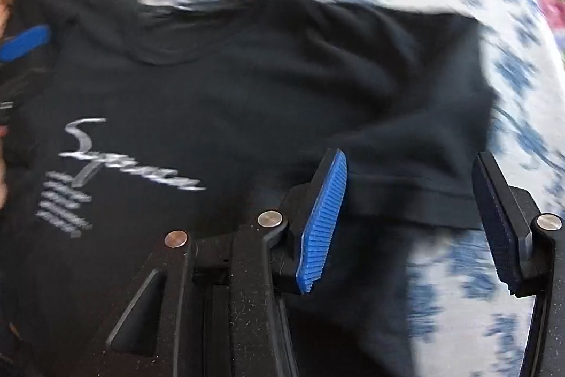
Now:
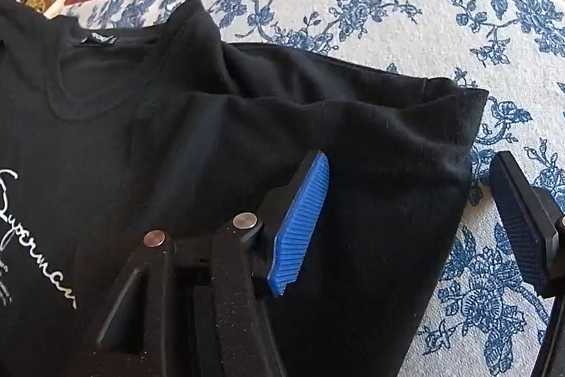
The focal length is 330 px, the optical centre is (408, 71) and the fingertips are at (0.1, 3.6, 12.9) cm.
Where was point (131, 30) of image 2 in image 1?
[214, 2]
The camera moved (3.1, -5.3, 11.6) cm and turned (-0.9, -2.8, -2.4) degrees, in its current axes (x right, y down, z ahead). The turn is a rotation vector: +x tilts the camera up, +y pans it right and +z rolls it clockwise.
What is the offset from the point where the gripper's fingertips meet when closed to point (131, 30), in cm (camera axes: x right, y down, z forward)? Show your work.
In image 1: (214, 2)
Lens distortion: too large to triangulate
Depth by eye ≈ 16.5 cm
Right of the camera ≈ -19.0 cm
Down from the camera ≈ -2.8 cm
Offset = (right, down, depth) - fingertips = (-19.0, -2.8, 16.5) - (0.1, 3.6, 12.9) = (-19.1, -6.4, 3.6) cm
Would closing now pinch that exact spot? no
